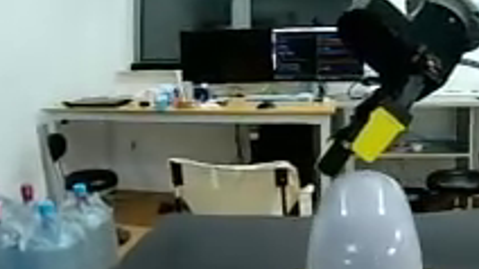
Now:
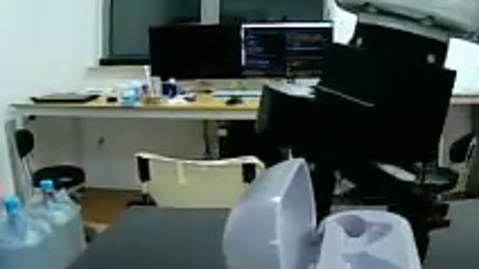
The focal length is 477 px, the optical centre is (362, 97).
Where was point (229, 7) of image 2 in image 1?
[259, 11]
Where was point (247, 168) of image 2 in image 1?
[279, 173]
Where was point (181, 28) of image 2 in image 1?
[212, 32]
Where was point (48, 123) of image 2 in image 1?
[81, 127]
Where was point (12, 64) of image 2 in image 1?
[44, 69]
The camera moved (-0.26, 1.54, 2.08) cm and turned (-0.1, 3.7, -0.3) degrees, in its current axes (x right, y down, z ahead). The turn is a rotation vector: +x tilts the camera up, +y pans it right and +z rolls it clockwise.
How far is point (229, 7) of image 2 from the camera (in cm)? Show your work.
In image 1: (259, 11)
Lens distortion: too large to triangulate
Depth by eye ≈ 304.0 cm
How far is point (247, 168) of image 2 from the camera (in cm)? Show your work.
In image 1: (279, 173)
Lens distortion: small
With the camera's turn undone = (279, 173) rotated by (0.1, -3.7, 0.3) degrees = (246, 173)
Parallax in y = 173 - 168 = 5 px, too small to triangulate
Depth by eye ≈ 149.2 cm
